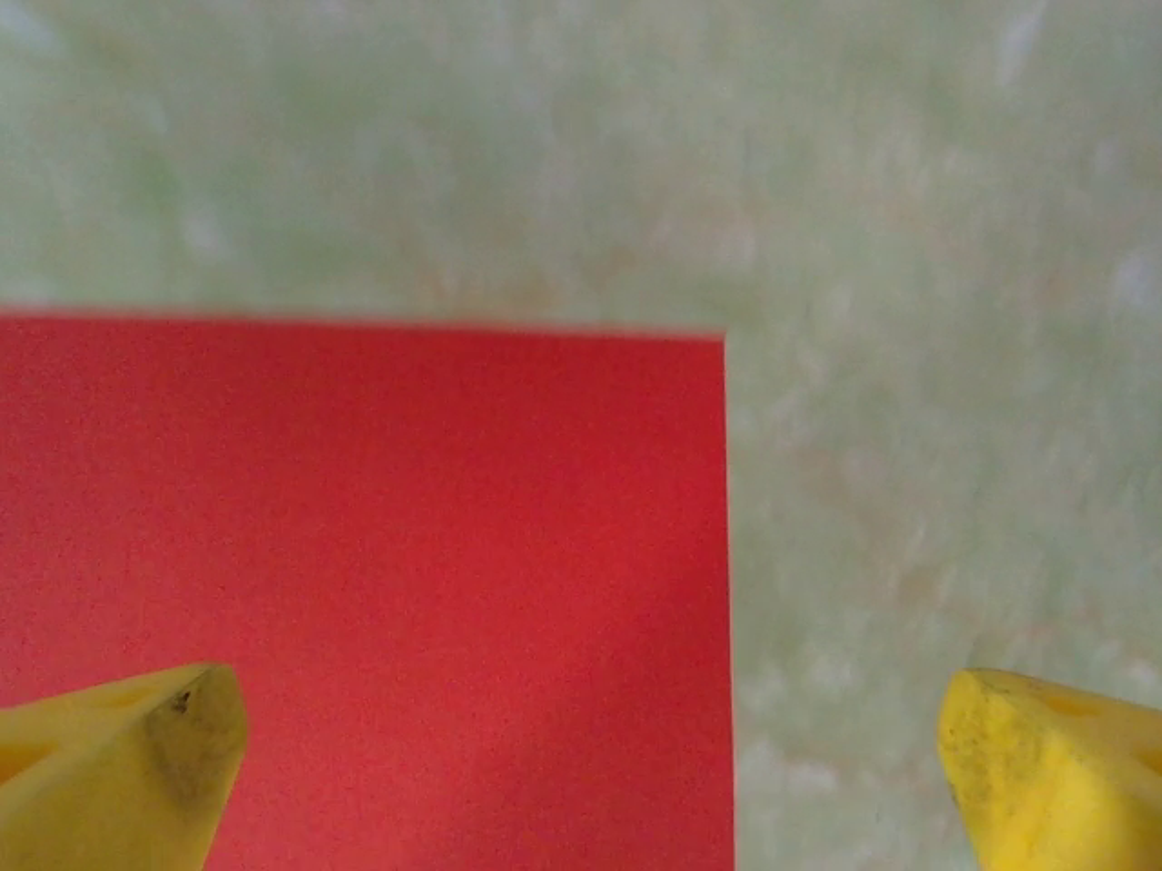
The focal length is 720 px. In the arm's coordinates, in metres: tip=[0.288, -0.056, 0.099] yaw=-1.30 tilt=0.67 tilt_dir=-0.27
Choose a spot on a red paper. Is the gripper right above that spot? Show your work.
Red paper: pixel (445, 539)
Going straight down, the gripper lands at: (456, 572)
Offset right in the picture ≈ -0.003 m
Offset up in the picture ≈ 0.008 m
Picture right, in the arm's axes = (cos(yaw), sin(yaw)) = (cos(-1.30), sin(-1.30)) = (0.267, -0.964)
Picture up, in the arm's axes = (-sin(yaw), cos(yaw)) = (0.964, 0.267)
Move = offset right × picture right + offset up × picture up = -0.003 × (0.267, -0.964) + 0.008 × (0.964, 0.267) = (0.007, 0.005) m
Target = tip + move = (0.288, -0.056) + (0.007, 0.005) = (0.295, -0.051) m
Length of the move = √(0.007² + 0.005²) = 0.009 m
Lined up (within 0.02 m)? 0.009 < 0.02, so yes
